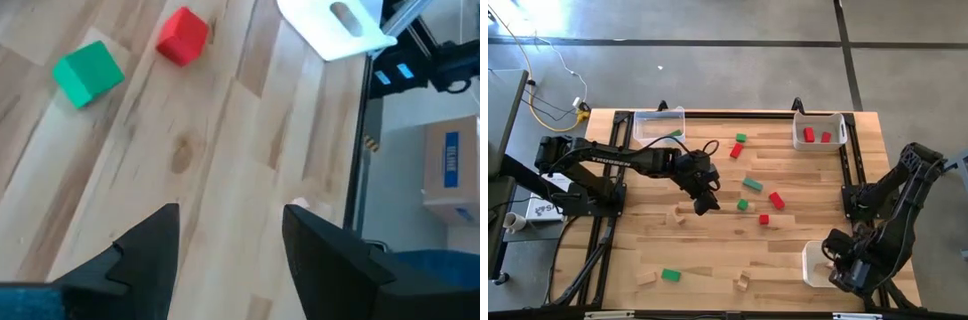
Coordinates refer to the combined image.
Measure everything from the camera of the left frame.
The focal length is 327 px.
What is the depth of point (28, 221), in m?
0.208
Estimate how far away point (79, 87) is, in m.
0.211
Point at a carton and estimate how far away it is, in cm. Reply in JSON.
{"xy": [452, 171], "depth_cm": 275.7}
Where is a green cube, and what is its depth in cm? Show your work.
Pixel: (87, 72)
Endpoints: (62, 89), (112, 57)
Span in pixels = sqrt((112 - 62)**2 + (89 - 57)**2) = 59 px
True span ~ 4.1 cm
Depth = focal length * true span / span in pixels = 327 * 4.1 / 59 = 22.7 cm
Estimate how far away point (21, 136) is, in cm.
21.0
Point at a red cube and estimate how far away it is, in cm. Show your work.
Pixel: (183, 33)
Endpoints: (166, 57), (199, 17)
Span in pixels = sqrt((199 - 166)**2 + (57 - 17)**2) = 52 px
True span ~ 4.3 cm
Depth = focal length * true span / span in pixels = 327 * 4.3 / 52 = 27.0 cm
